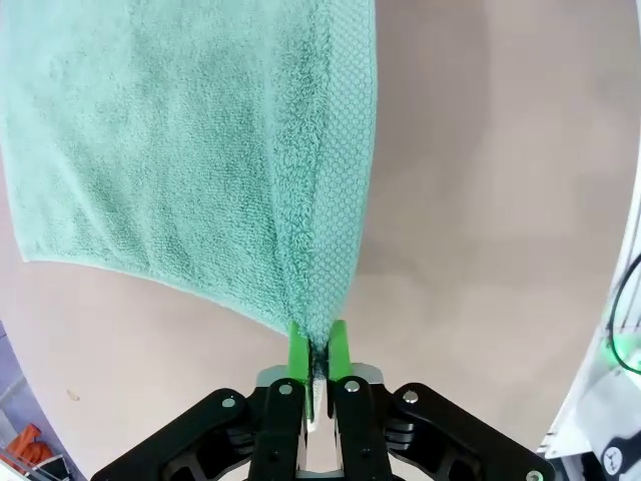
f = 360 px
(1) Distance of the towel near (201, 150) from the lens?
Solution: approx. 0.207 m
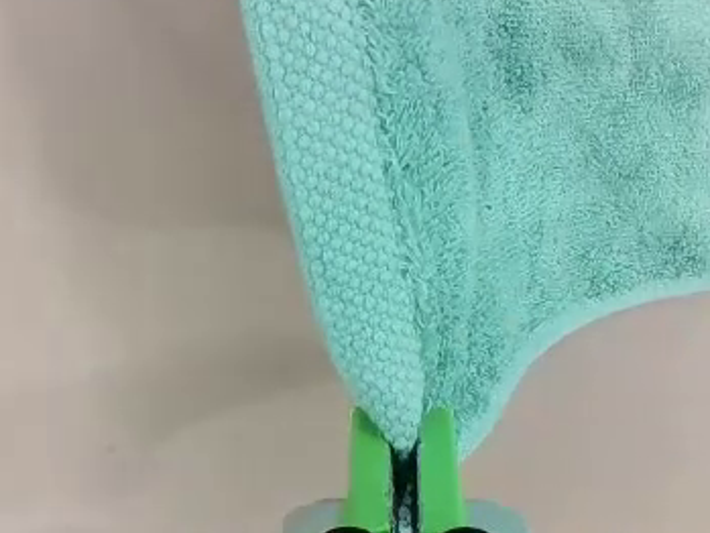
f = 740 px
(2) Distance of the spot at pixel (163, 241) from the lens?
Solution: approx. 0.200 m
